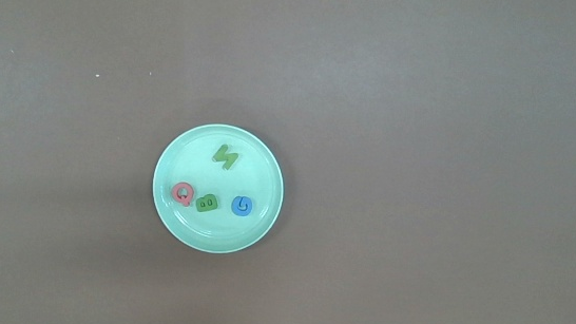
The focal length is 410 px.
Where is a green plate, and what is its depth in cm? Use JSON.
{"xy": [216, 182], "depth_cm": 63.9}
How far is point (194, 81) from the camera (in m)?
0.613
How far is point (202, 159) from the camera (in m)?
0.632
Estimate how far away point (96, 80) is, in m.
0.618
